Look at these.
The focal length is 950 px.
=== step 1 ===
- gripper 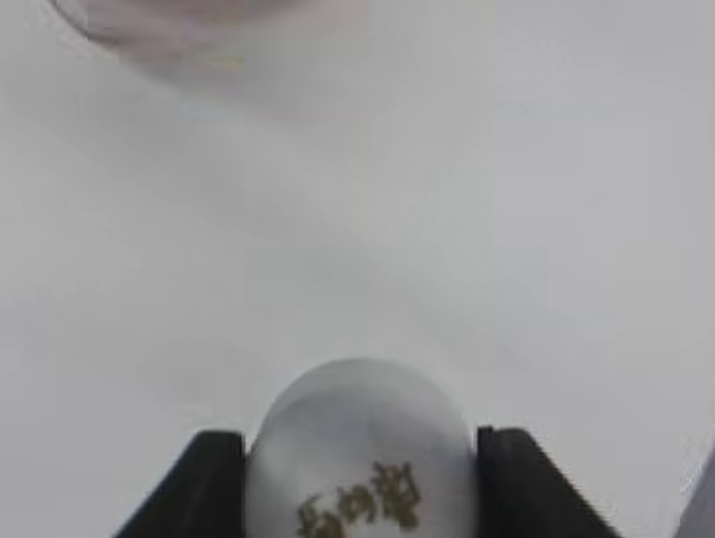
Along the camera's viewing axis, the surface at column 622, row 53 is 40.3 cm out.
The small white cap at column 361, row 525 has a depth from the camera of 9.6 cm.
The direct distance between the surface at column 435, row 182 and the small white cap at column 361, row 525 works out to 28.5 cm.
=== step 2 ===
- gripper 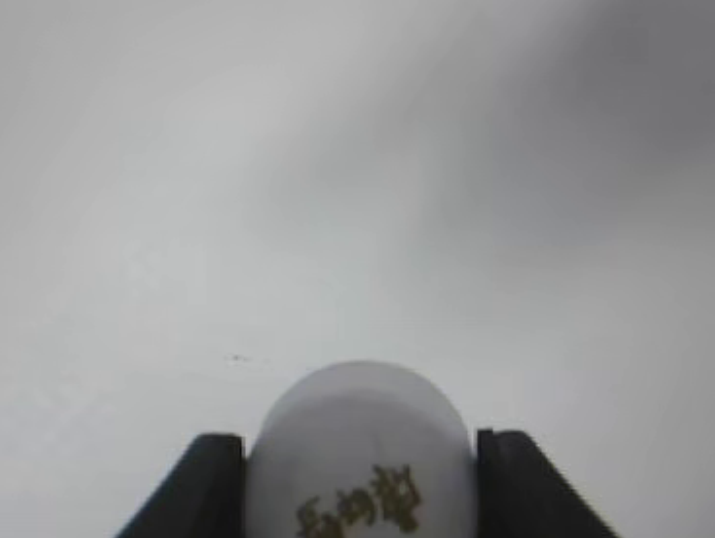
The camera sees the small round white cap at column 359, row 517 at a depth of 9.9 cm.
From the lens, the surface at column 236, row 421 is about 17.8 cm away.
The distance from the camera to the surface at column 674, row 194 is 15.6 cm.
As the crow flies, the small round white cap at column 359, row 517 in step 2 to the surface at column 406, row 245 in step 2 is 7.3 cm.
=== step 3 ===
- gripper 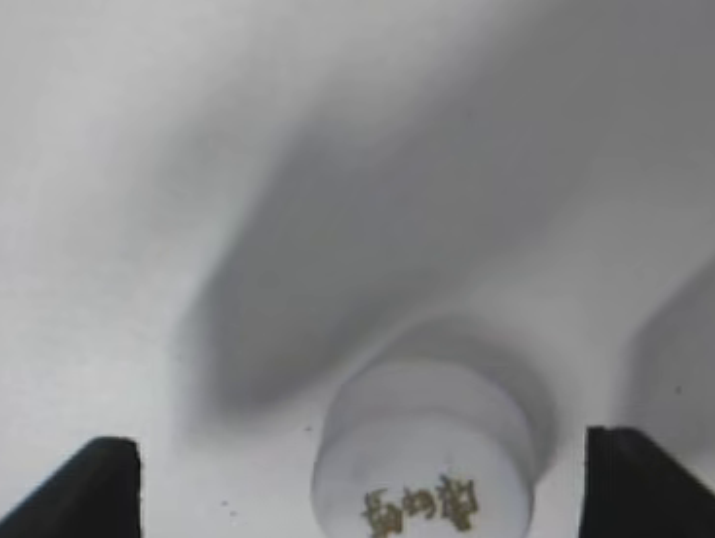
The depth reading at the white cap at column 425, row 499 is 10.5 cm.
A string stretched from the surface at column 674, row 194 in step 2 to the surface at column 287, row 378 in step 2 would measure 7.5 cm.
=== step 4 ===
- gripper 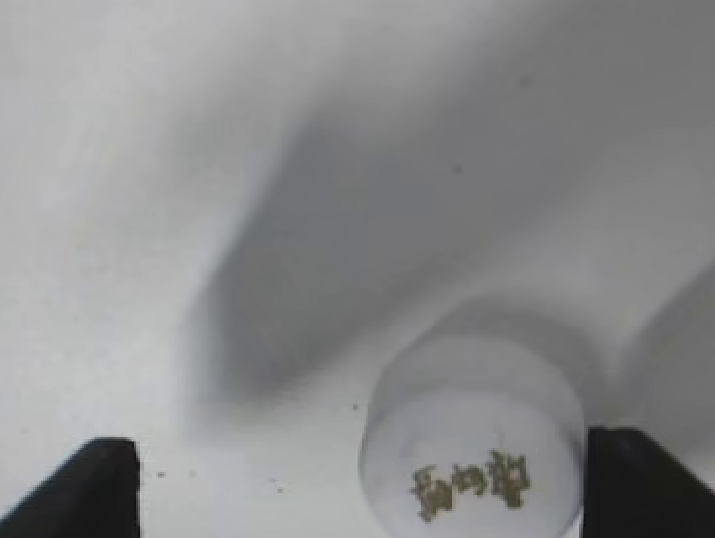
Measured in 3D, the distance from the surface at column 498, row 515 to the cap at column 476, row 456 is 0.8 cm.
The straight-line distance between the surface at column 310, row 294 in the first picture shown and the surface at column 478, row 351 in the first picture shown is 7.9 cm.
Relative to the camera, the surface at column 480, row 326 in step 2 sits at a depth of 16.5 cm.
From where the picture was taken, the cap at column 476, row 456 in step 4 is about 10.3 cm away.
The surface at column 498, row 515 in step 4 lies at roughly 10.5 cm from the camera.
